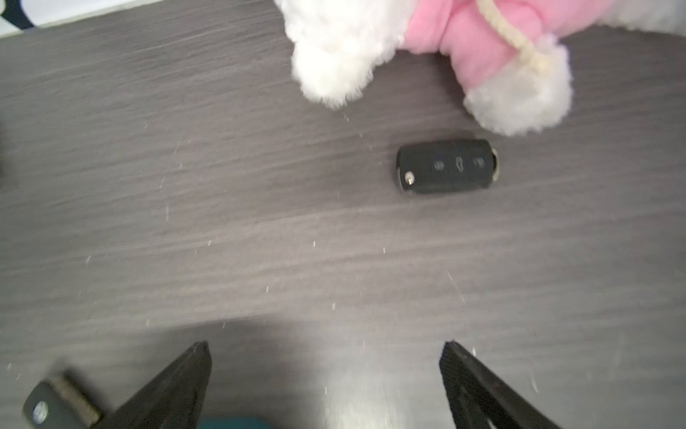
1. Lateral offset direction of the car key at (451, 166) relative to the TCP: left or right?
right
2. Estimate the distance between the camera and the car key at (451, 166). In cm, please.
~17 centimeters
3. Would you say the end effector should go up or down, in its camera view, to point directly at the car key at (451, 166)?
up
